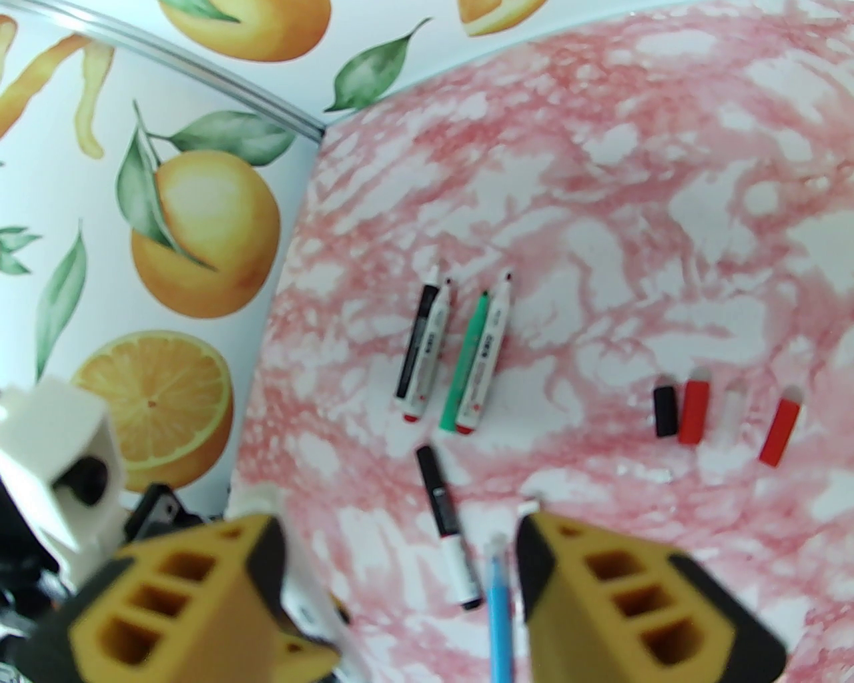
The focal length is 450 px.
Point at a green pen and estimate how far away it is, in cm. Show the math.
Position in the image: (478, 321)
Edge pixels: (446, 431), (485, 290)
Apparent size = √((485 − 446)² + (431 − 290)²) = 146 px
Actual size ≈ 11.6 cm
Depth = focal length × actual size ÷ apparent size = 450 × 11.6 ÷ 146 = 35.8 cm
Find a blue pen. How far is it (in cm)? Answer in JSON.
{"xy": [496, 551], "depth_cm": 28.6}
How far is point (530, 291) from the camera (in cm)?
33.8
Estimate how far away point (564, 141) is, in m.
0.346
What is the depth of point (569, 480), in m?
0.271
